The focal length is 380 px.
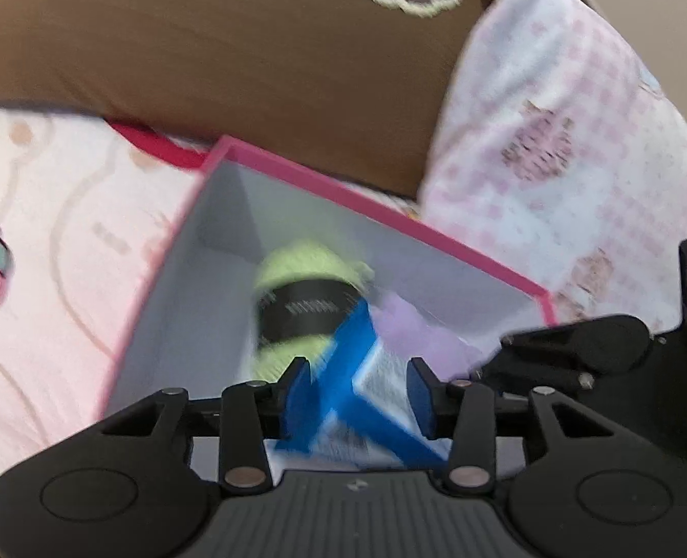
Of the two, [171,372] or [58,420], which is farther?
[171,372]

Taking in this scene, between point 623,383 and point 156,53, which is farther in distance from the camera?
point 156,53

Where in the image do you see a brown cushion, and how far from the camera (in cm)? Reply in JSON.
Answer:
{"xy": [197, 54], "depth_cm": 26.8}

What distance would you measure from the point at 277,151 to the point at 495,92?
0.21 meters

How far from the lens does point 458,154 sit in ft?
1.06

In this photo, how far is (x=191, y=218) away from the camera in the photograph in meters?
0.21

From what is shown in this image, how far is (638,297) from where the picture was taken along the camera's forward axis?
1.297 ft

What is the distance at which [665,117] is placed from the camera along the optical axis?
0.30 meters

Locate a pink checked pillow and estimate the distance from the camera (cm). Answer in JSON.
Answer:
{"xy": [581, 141], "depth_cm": 29.4}

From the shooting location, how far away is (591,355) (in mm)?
162

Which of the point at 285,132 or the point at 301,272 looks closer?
the point at 301,272

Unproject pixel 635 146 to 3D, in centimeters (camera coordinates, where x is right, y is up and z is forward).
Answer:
(31.4, 14.5, 30.9)

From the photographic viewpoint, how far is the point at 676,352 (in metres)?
0.12

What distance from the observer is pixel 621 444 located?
5.9 cm

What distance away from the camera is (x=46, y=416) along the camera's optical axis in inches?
6.80

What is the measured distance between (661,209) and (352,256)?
392mm

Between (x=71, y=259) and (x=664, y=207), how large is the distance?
61.1 centimetres

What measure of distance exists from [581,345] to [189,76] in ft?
1.14

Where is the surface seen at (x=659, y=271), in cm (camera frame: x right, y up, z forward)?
(42.2, 1.1, 38.5)
